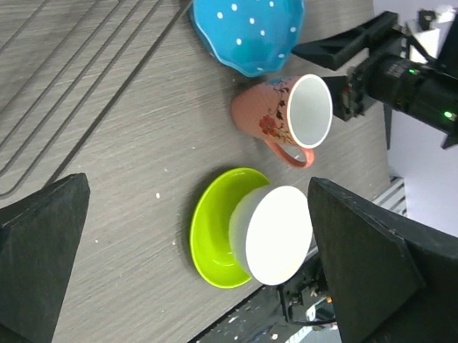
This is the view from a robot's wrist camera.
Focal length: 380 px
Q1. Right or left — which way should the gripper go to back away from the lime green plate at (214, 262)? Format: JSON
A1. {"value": "left"}

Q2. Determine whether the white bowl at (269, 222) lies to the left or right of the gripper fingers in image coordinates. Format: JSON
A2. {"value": "right"}

